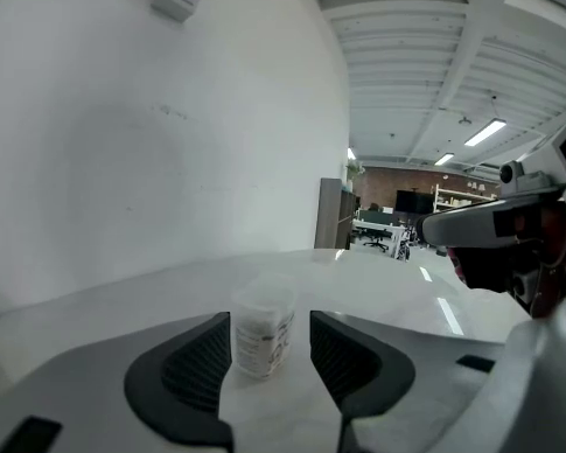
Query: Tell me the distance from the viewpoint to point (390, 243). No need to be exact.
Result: 404 cm
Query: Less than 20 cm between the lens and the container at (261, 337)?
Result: yes
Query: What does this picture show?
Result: A black two-fingered gripper is reaching toward a small translucent white cup with printed markings on a pale table, with a large room in the background.
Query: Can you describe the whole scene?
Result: Two black ribbed gripper fingers point at a small whitish cup standing on a light, glossy table beside a white wall. Part of another robotic-looking device, in grey and black, is visible on the right. Behind it is an open room with desks, an office chair, a dark screen, shelves, a brick wall and ceiling lights.
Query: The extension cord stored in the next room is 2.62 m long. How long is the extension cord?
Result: The extension cord is 2.62 m long.
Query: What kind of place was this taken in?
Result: An office or workshop space
